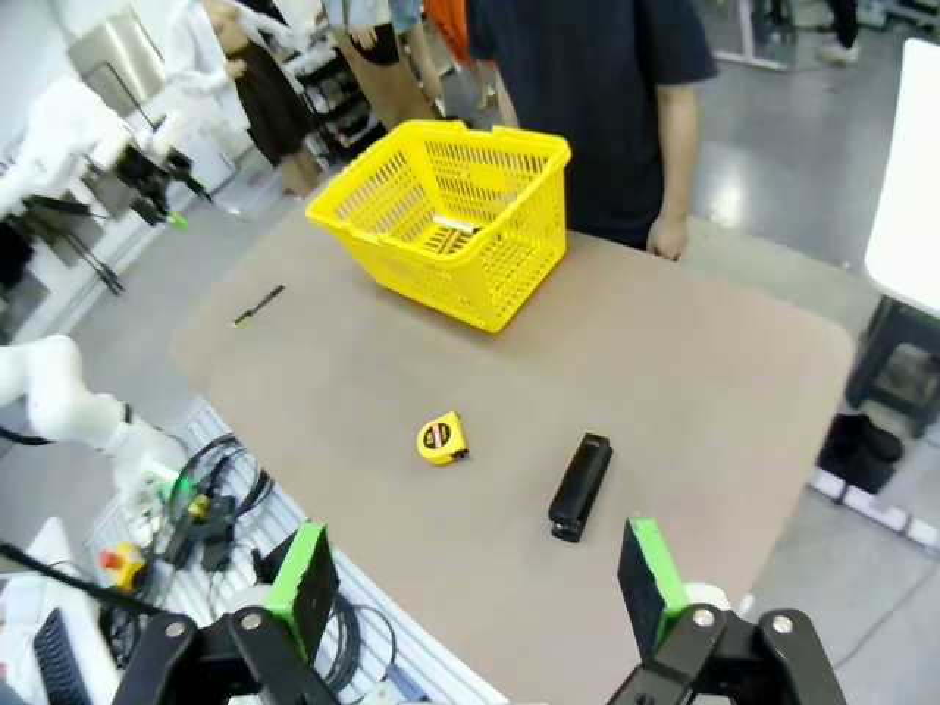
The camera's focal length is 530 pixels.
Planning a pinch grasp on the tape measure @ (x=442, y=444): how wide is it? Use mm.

The tape measure @ (x=442, y=444) measures 57 millimeters across.

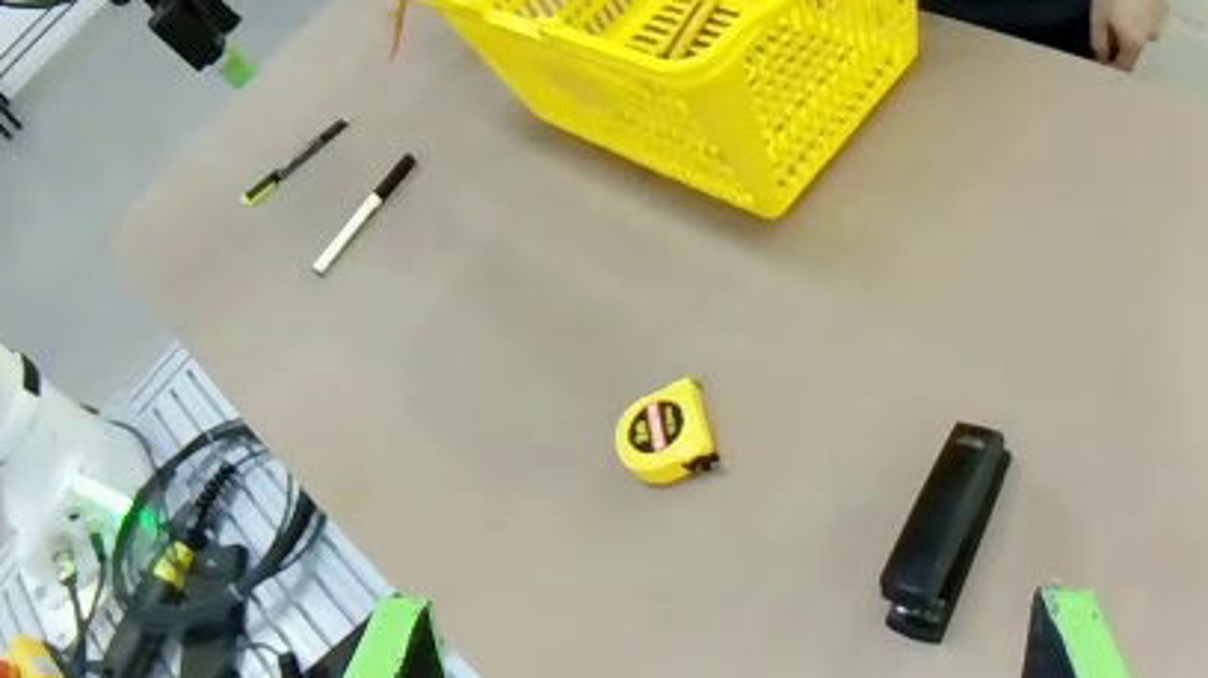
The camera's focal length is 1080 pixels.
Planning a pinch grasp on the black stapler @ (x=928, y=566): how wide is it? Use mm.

The black stapler @ (x=928, y=566) measures 40 millimeters across.

